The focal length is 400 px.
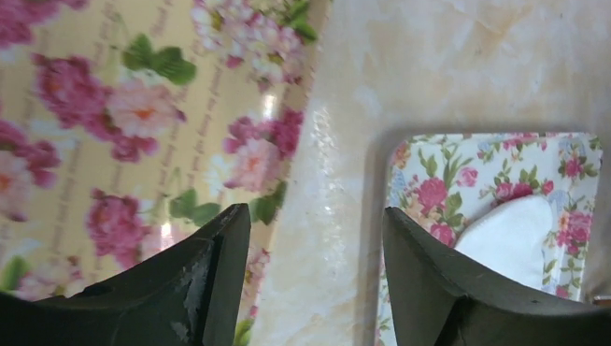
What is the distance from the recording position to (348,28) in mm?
250

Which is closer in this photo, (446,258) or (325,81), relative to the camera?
(446,258)

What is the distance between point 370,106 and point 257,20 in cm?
9.1

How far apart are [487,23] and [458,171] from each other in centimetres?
10.9

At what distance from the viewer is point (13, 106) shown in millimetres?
193

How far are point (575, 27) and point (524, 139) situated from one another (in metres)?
0.102

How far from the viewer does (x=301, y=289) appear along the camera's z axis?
27.5 cm

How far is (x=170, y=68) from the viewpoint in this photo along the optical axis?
0.214m

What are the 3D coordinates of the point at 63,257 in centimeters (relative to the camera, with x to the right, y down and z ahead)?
(-12.7, 4.4, 21.4)

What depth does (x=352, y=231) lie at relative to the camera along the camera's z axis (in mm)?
281

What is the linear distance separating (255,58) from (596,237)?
1.212 feet

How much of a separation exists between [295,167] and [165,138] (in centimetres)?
8.0

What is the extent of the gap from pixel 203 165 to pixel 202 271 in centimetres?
14.7

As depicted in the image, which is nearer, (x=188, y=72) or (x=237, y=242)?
(x=237, y=242)

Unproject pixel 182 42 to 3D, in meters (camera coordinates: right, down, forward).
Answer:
(-0.065, -0.069, 0.214)

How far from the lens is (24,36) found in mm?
189

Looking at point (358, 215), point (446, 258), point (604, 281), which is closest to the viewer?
point (446, 258)

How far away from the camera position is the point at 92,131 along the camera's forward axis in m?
0.207

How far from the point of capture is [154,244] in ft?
0.753

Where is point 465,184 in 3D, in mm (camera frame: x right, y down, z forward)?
(123, 9, 306)

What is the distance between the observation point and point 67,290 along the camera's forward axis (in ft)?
0.716

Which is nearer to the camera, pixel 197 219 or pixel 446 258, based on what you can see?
pixel 446 258

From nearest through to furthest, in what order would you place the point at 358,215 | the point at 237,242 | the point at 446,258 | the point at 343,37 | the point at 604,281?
the point at 446,258 → the point at 237,242 → the point at 343,37 → the point at 358,215 → the point at 604,281
